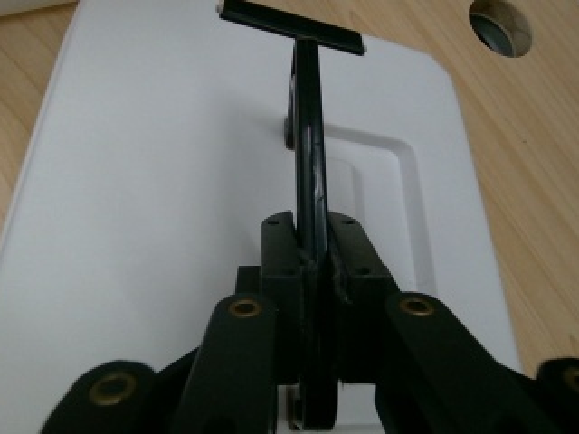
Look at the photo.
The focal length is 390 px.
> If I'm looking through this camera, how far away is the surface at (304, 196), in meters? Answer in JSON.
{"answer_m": 0.096}
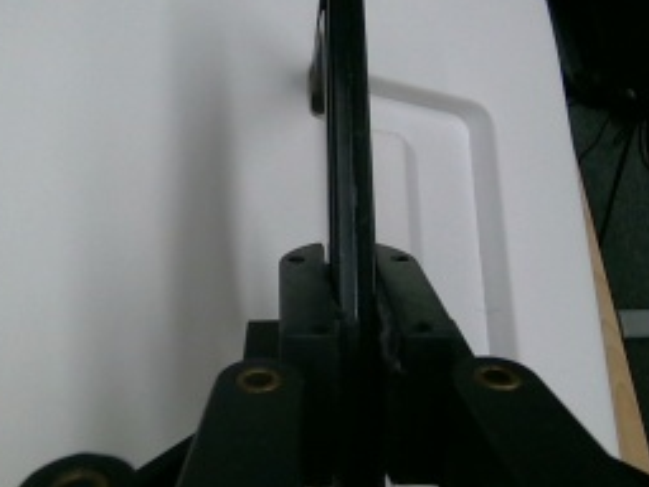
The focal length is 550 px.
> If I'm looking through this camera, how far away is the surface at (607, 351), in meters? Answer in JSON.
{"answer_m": 0.414}
